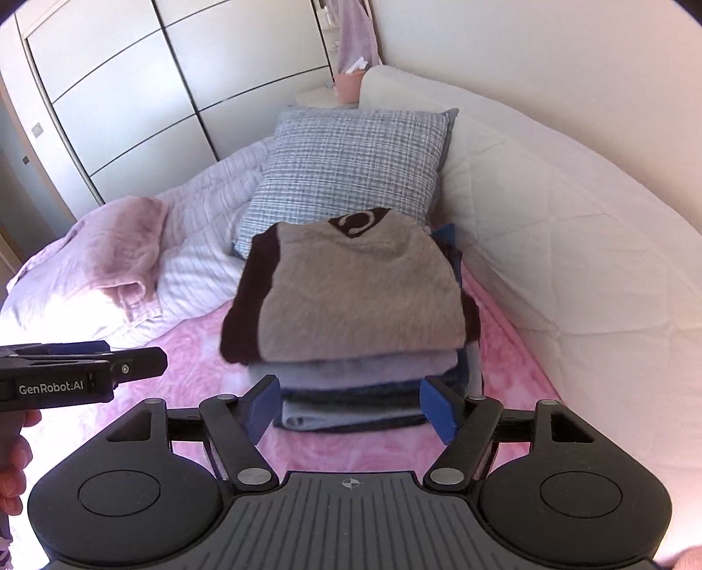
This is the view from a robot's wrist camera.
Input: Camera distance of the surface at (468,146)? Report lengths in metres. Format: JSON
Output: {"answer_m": 0.530}
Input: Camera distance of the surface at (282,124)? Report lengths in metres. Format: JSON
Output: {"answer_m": 0.667}
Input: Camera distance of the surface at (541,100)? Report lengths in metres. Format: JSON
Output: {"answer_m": 0.466}
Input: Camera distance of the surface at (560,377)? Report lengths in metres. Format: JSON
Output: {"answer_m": 0.396}
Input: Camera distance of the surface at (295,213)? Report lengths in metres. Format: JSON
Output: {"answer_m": 0.616}
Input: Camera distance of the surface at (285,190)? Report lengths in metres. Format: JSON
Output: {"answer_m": 0.625}
